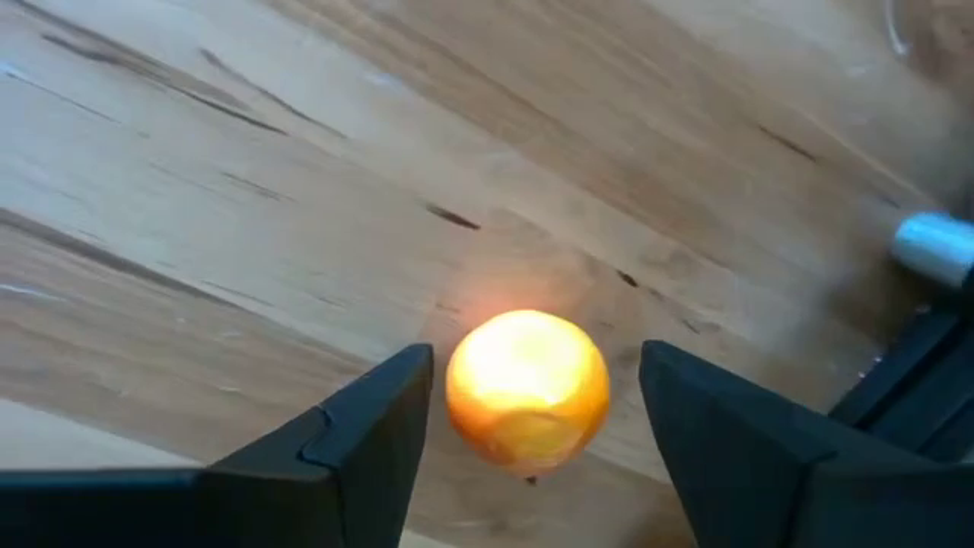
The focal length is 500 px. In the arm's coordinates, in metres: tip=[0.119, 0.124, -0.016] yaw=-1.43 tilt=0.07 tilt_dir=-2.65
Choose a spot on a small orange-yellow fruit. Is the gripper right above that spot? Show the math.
Small orange-yellow fruit: pixel (530, 387)
Going straight down, the gripper lands at: (544, 357)
Error right in the image ≈ -0.005 m
Error up in the image ≈ 0.006 m (as if seen from straight overhead; perspective puts the point's pixel below the landing spot)
Image right, in the arm's axes = (cos(yaw), sin(yaw)) = (cos(-1.43), sin(-1.43)) = (0.140, -0.990)
Image up, in the arm's axes = (-sin(yaw), cos(yaw)) = (0.990, 0.140)
Move = error right · image right + error up · image up = -0.005 · (0.140, -0.990) + 0.006 · (0.990, 0.140) = (0.005, 0.006) m
Goal = tip + move = (0.119, 0.124) + (0.005, 0.006) = (0.124, 0.130) m
Distance to move = √(0.005² + 0.006²) = 0.008 m
Lined up (within 0.02 m)? 0.008 < 0.02, so yes
